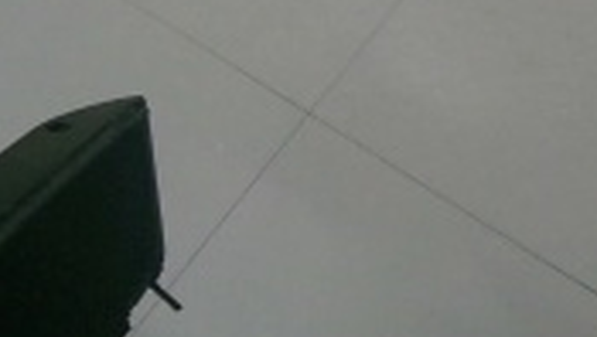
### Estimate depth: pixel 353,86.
205 millimetres

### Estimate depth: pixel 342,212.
192 millimetres

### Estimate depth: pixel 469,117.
190 millimetres

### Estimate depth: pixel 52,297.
76 millimetres

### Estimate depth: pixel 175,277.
201 millimetres

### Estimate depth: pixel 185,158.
213 millimetres

